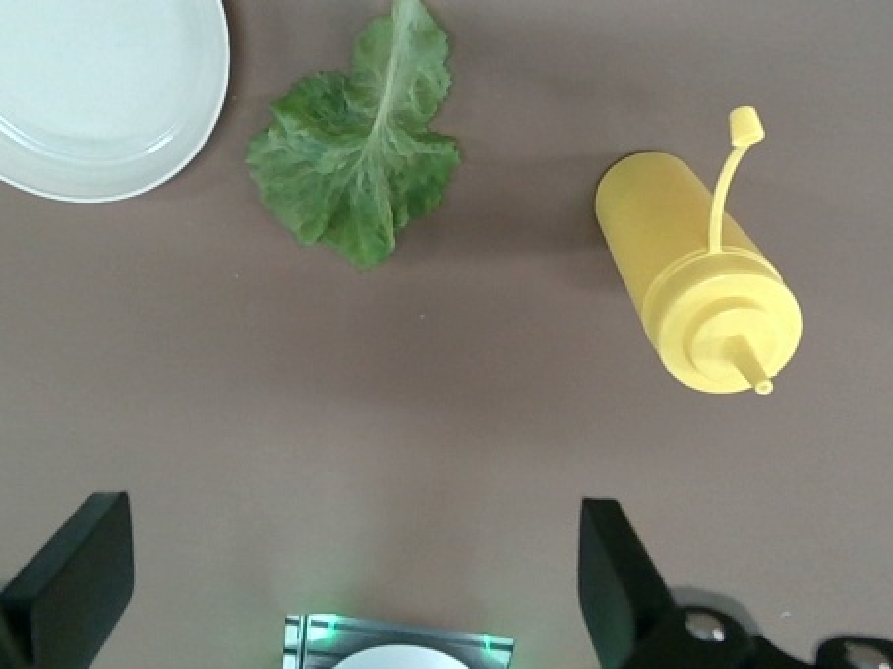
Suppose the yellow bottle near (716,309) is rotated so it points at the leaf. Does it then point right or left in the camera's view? Left
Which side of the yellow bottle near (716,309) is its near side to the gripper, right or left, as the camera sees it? Left
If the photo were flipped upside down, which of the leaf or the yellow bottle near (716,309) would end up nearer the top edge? The yellow bottle
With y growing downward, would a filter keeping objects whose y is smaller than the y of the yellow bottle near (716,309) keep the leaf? Yes
